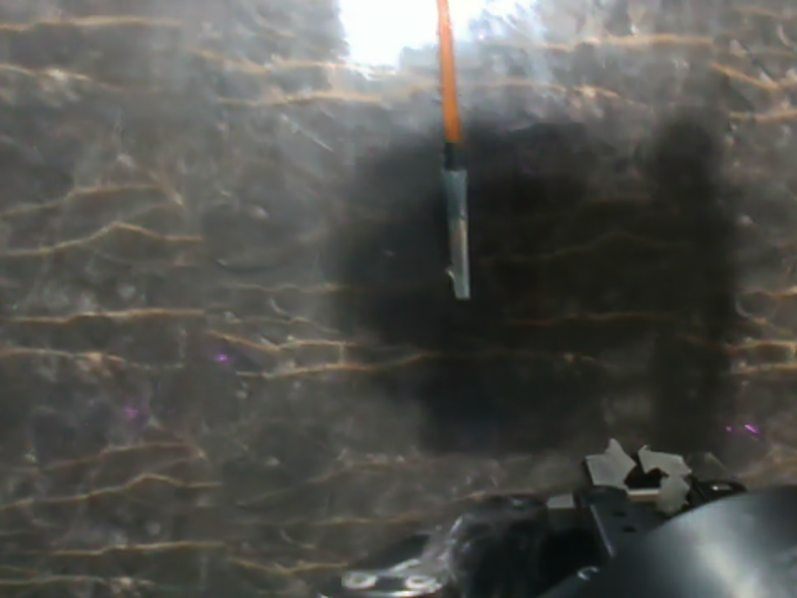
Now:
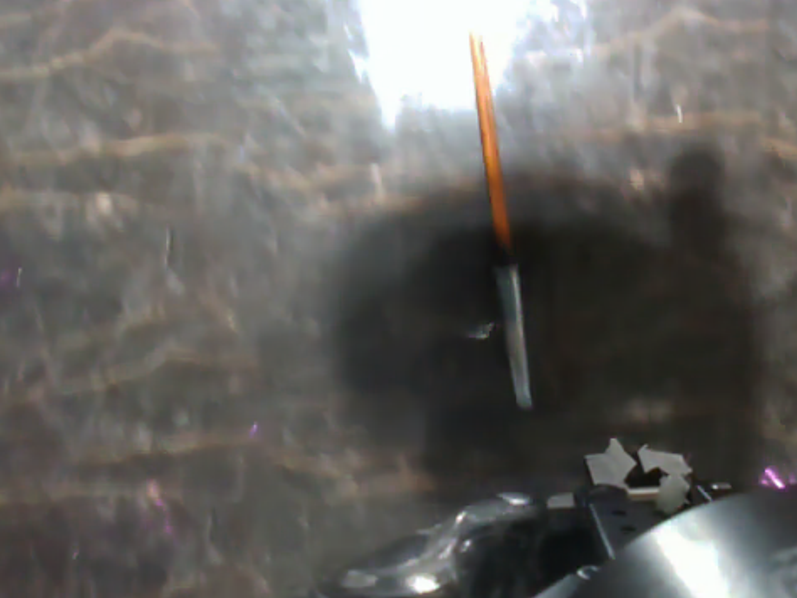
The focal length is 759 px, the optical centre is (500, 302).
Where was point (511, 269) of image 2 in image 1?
[460, 174]
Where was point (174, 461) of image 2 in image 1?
[119, 337]
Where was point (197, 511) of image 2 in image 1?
[140, 388]
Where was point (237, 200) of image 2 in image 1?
[191, 81]
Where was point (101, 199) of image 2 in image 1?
[56, 73]
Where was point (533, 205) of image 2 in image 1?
[485, 112]
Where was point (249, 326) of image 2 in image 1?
[198, 210]
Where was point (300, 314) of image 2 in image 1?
[249, 202]
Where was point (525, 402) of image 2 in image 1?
[465, 306]
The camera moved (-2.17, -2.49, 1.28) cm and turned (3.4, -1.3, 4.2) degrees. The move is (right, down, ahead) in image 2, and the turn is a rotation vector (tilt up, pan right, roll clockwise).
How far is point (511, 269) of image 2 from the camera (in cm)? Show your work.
In image 1: (460, 174)
Lens distortion: small
Corrected for the turn = (460, 174) rotated by (-3.4, 1.3, -4.2) degrees = (470, 223)
Disparity in y = 223 − 269 = -46 px
Pixels from centre = 223 − 302 = -79 px
Depth = (focal length × move down − pixels from centre × move ahead) ÷ disparity = (759 × (-2.49) − (-79) × 1.28) ÷ (-46) = (-1889.91 − (-101.12)) ÷ (-46) = -1788.79 ÷ (-46) = 38.9 cm
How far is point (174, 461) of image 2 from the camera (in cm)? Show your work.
In image 1: (119, 337)
Lens distortion: small
Corrected for the turn = (119, 337) rotated by (-3.4, 1.3, -4.2) degrees = (143, 409)
Disparity in y = 409 − 461 = -52 px
Pixels from centre = 409 − 302 = 107 px
Depth = (focal length × move down − pixels from centre × move ahead) ÷ disparity = (759 × (-2.49) − 107 × 1.28) ÷ (-52) = (-1889.91 − 136.96) ÷ (-52) = -2026.87 ÷ (-52) = 39.0 cm
